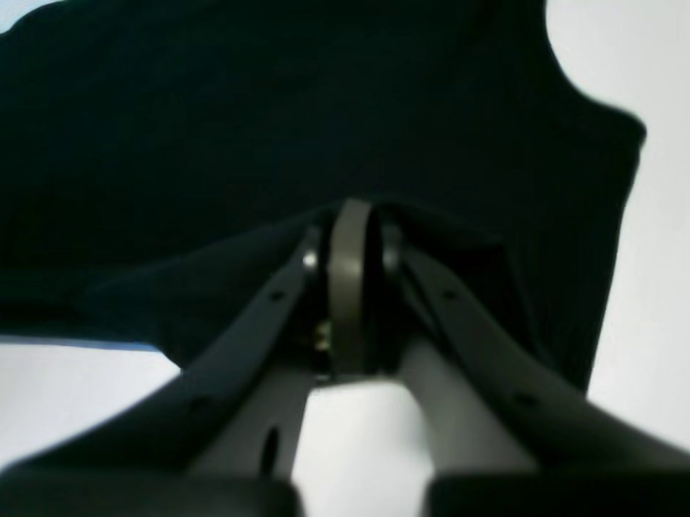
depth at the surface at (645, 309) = 8.0 in.
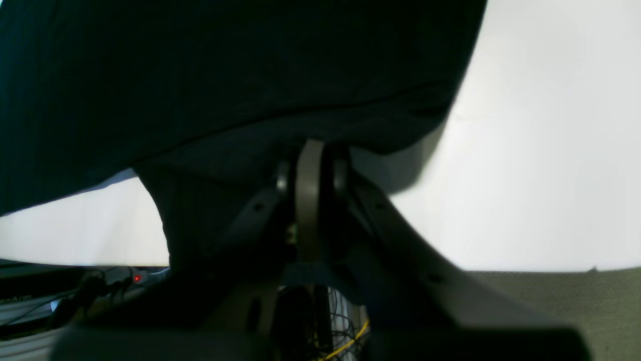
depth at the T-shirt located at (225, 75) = 7.2 in.
